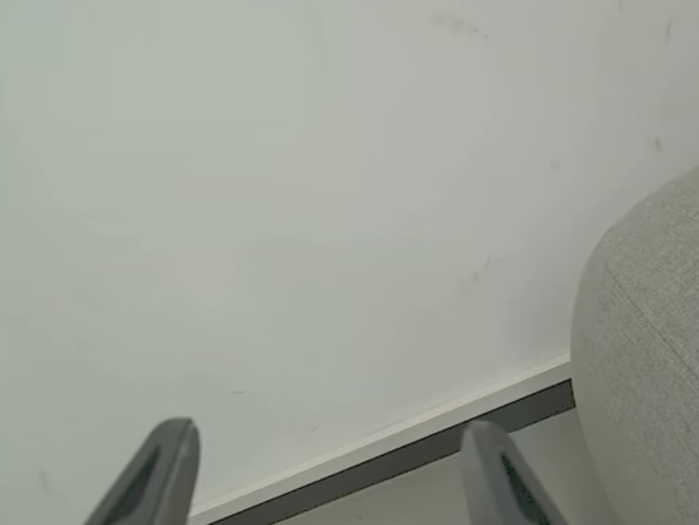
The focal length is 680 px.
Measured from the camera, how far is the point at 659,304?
34.1 centimetres

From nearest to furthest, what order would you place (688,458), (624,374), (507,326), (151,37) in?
(688,458) < (624,374) < (151,37) < (507,326)

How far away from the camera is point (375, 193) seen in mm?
650

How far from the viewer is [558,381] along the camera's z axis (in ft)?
2.395

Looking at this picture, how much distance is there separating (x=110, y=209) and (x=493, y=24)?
1.225 feet

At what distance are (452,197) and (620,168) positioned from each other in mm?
156

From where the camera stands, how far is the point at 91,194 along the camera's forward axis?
0.639m

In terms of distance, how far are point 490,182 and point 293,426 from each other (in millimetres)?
342

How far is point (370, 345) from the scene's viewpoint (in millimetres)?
717

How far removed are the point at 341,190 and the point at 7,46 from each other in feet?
0.990

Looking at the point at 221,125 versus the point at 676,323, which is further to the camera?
the point at 221,125

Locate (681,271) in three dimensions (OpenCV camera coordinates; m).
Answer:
(0.167, 0.005, 0.343)

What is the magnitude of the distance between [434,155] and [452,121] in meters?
0.033

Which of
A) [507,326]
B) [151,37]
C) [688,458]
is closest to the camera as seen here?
[688,458]

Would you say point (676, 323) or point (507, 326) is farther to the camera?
point (507, 326)

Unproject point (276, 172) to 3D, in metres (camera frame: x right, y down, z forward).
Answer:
(-0.067, -0.080, 0.638)

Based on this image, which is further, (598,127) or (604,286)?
(598,127)

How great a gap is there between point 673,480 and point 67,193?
55.7cm

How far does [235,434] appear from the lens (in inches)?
29.81

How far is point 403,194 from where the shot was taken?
0.651 meters

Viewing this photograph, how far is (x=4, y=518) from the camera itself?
2.616 ft

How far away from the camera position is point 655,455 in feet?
1.015

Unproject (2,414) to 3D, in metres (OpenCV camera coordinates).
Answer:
(-0.394, 0.168, 0.733)
